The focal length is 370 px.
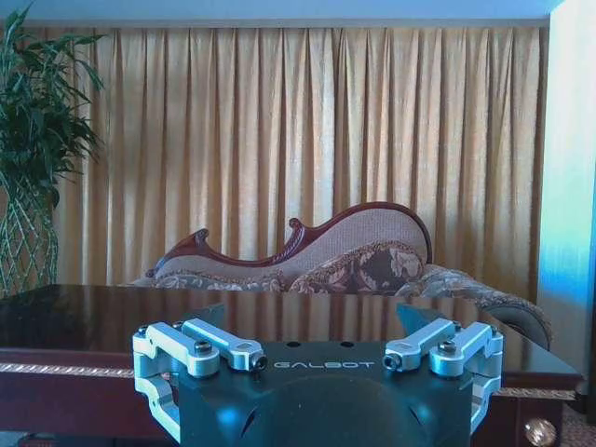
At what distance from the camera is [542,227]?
2.25 meters

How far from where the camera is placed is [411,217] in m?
2.14

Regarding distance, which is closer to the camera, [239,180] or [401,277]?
[401,277]

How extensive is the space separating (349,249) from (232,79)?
1571 mm

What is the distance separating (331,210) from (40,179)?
1840 mm

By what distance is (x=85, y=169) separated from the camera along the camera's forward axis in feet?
9.06

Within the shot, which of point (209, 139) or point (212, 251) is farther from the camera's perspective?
point (209, 139)

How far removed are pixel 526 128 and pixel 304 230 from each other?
1.83 m

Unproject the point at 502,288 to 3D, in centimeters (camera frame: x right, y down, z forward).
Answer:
(153.6, 46.4, 267.2)

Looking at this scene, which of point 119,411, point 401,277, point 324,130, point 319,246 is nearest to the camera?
point 119,411

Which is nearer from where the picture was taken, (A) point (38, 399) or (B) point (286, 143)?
(A) point (38, 399)

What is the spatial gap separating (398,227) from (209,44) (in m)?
1.92

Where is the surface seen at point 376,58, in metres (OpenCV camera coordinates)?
(0.607, -1.236, 2.677)

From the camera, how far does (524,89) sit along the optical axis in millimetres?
2638

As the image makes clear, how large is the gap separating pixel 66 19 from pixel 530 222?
358.8 centimetres

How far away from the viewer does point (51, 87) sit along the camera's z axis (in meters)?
2.14

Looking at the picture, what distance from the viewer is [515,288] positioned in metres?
2.66

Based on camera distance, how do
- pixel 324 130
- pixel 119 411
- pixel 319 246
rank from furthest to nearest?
pixel 324 130 → pixel 319 246 → pixel 119 411

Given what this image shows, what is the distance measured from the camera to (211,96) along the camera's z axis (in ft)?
8.89

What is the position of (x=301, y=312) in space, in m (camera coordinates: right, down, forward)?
(0.016, 0.196, 0.821)

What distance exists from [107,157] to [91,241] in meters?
0.65

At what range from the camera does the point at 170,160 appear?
9.019 ft

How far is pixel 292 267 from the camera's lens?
2.15 metres
